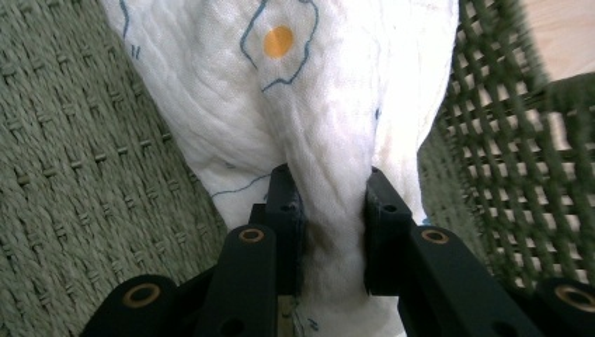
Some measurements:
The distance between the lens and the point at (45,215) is 13.8 centimetres.
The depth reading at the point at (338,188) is 8.4 centimetres.
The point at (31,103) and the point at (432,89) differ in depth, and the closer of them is the point at (432,89).
